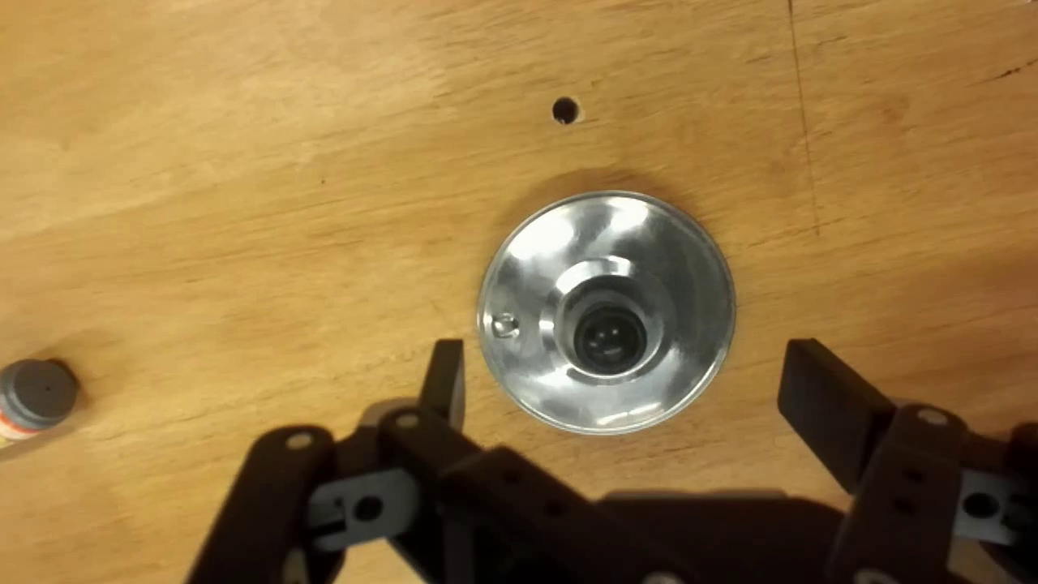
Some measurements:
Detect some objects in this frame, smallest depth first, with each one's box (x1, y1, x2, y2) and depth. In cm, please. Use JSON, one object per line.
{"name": "shiny metal pot lid", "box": [477, 191, 735, 434], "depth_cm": 20.7}
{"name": "grey capped bottle", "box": [0, 359, 79, 448], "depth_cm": 22.4}

